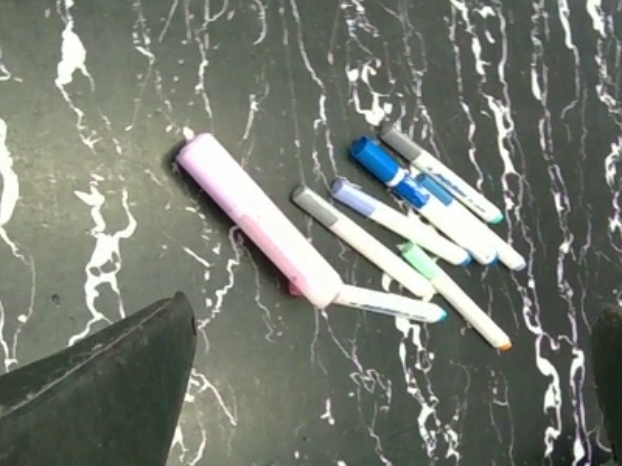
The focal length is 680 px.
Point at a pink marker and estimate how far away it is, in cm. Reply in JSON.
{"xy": [204, 159], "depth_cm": 34.9}
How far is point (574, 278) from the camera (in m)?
0.587
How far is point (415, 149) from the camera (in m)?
0.458
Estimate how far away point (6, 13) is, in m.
0.309
